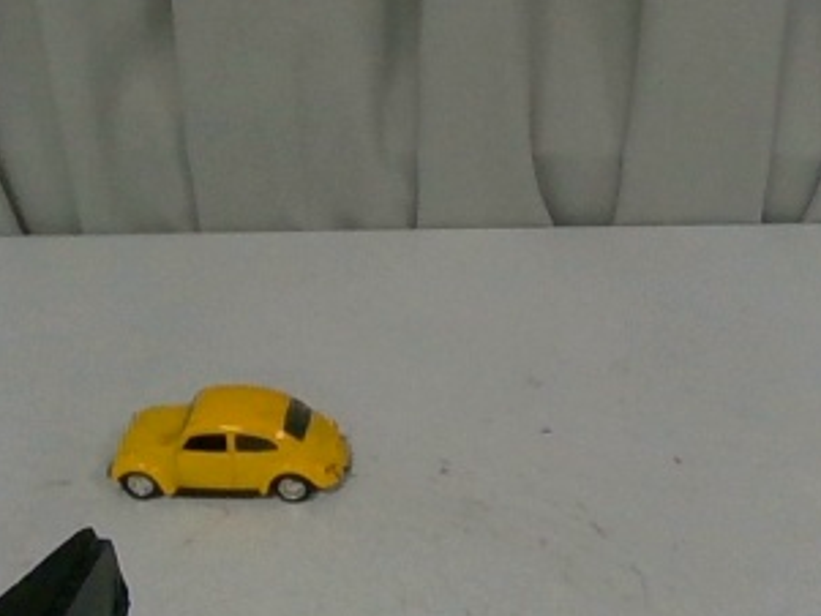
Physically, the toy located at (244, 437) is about 10 centimeters in length.
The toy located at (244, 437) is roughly 5 centimeters across.
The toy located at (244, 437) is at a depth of 47 centimeters.
